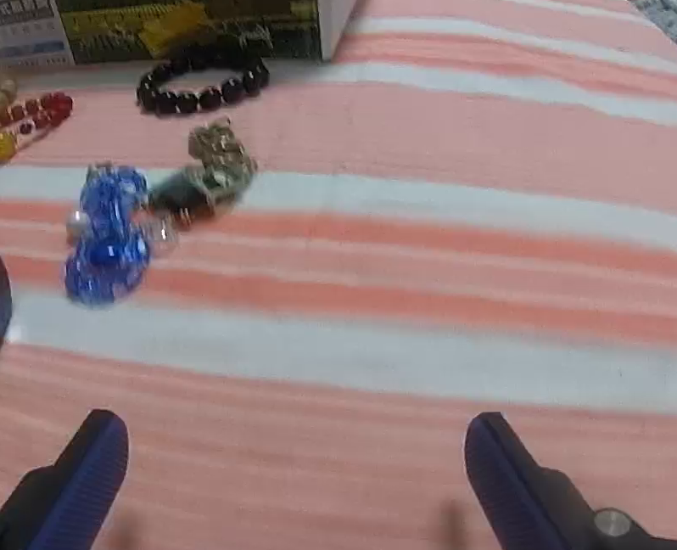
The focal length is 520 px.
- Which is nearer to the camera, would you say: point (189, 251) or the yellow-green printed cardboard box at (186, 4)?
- Point (189, 251)
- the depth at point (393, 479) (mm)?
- 136 mm
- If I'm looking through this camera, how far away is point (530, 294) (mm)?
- 179 mm
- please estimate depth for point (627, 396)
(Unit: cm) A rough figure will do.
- 15 cm
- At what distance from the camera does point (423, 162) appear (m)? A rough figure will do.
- 0.23 m
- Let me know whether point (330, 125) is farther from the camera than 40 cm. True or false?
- False
